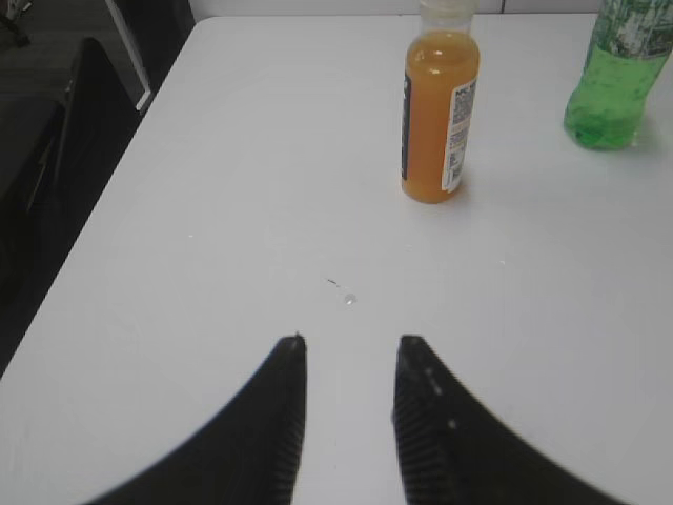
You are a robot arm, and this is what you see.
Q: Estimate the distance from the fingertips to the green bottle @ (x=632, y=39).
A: 38.7 cm
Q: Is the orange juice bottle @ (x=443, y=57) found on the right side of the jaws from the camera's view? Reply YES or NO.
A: YES
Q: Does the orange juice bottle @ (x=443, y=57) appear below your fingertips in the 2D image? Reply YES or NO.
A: NO
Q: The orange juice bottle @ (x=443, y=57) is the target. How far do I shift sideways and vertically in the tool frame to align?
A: right: 6.5 cm; up: 6.4 cm
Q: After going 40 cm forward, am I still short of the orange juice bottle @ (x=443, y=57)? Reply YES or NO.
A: NO
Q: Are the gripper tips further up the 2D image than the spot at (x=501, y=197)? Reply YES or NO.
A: NO
